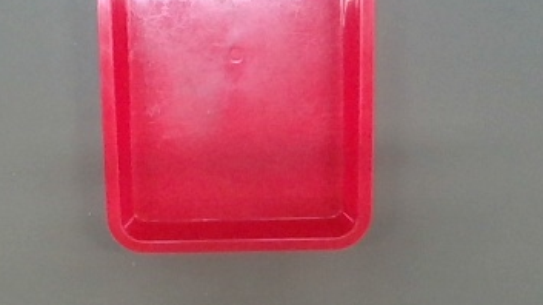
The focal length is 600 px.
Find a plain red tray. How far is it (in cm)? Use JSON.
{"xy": [236, 17], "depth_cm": 59.7}
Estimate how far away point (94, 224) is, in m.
0.63
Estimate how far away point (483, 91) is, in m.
0.60
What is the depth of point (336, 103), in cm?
60.6
